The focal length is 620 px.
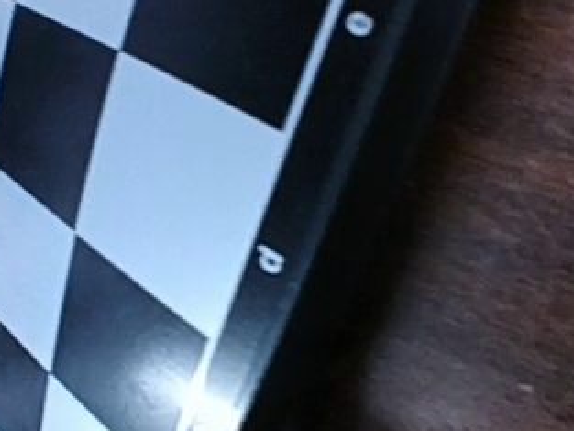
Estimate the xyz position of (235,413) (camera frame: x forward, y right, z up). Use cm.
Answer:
(8.7, -0.7, -2.9)

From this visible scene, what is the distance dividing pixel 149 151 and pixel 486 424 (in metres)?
0.06

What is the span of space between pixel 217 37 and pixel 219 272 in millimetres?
32

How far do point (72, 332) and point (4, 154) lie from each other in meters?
0.04

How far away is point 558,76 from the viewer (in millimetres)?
72

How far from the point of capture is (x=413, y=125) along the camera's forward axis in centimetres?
7.1

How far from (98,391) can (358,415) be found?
4.6 centimetres

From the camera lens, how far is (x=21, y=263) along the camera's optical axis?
0.367 feet

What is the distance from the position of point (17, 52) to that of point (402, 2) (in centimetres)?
7.3

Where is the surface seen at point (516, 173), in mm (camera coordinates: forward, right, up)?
(77, 30, 6)

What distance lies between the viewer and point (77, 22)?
0.09 meters

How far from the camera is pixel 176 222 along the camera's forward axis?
0.288 feet

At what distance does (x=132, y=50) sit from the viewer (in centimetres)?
8.8

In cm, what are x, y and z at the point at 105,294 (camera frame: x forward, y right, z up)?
(9.8, -3.0, -1.3)

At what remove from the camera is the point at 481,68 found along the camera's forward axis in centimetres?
7.8

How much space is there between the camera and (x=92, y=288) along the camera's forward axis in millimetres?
100

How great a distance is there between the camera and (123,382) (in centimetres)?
10.0
